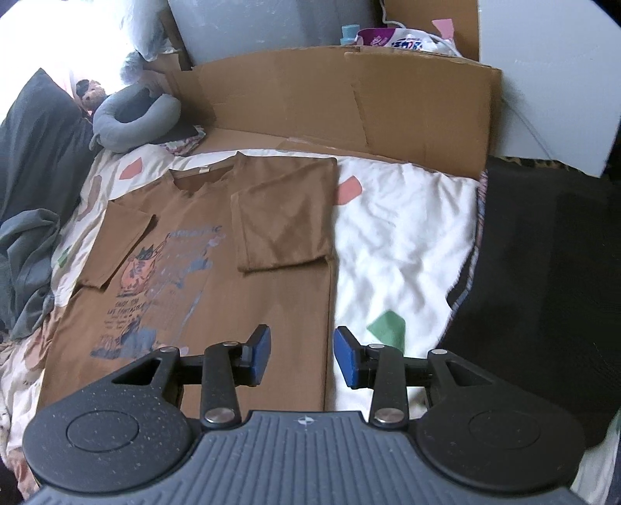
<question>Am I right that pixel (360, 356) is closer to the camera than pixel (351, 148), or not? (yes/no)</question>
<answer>yes</answer>
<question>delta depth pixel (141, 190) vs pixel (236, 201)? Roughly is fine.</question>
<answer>11 cm</answer>
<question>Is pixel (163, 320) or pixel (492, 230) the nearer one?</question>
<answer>pixel (492, 230)</answer>
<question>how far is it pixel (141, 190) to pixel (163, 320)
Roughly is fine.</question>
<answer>39 cm</answer>
